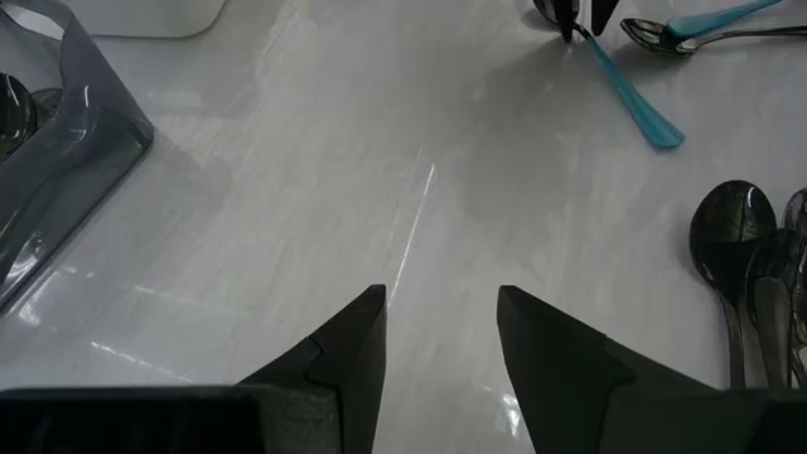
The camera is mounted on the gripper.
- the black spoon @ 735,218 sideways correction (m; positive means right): 0.146
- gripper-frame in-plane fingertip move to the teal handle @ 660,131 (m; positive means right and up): 0.137, 0.029
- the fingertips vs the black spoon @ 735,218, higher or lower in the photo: lower
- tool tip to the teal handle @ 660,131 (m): 0.202
